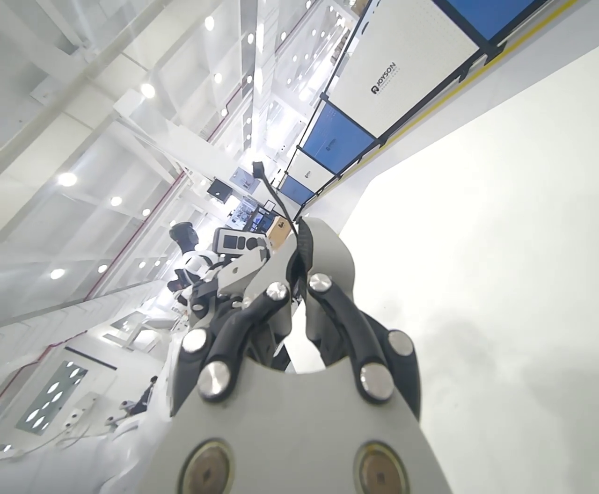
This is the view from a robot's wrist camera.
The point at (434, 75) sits 2.12 meters from the camera.
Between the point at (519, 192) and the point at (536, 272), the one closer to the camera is the point at (536, 272).
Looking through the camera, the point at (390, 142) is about 2.91 meters away.
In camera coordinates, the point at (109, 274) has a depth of 4.84 meters.
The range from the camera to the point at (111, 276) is 4.87 meters.
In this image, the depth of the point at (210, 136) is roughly 5.05 meters.
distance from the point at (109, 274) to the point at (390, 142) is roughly 6.52 meters
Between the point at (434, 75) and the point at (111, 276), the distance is 7.07 meters.
